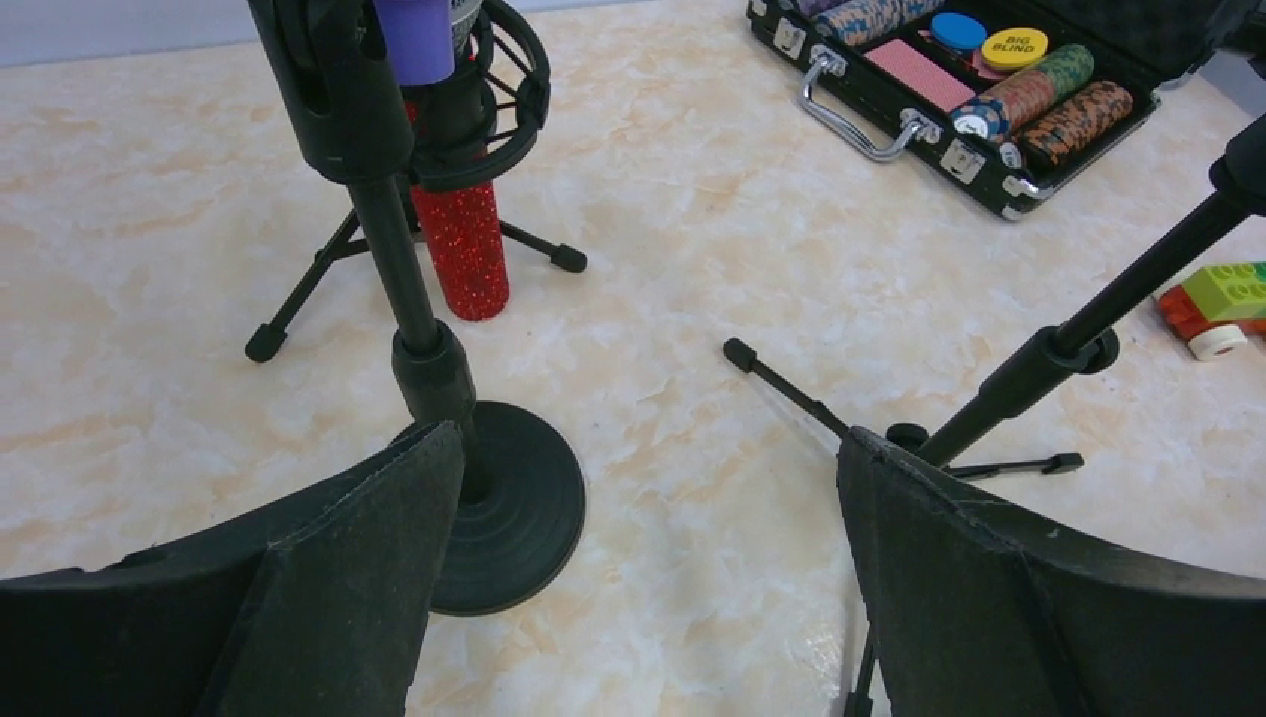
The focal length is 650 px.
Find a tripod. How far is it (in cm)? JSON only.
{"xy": [1069, 350], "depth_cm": 22.1}
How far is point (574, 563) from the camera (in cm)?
32.2
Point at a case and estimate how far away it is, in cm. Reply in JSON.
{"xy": [1153, 38], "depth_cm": 54.4}
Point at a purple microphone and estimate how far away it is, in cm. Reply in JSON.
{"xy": [424, 30], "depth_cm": 15.4}
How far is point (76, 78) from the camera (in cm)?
47.0
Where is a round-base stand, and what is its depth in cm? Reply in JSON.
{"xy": [515, 531], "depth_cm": 31.4}
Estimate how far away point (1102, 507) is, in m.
0.367
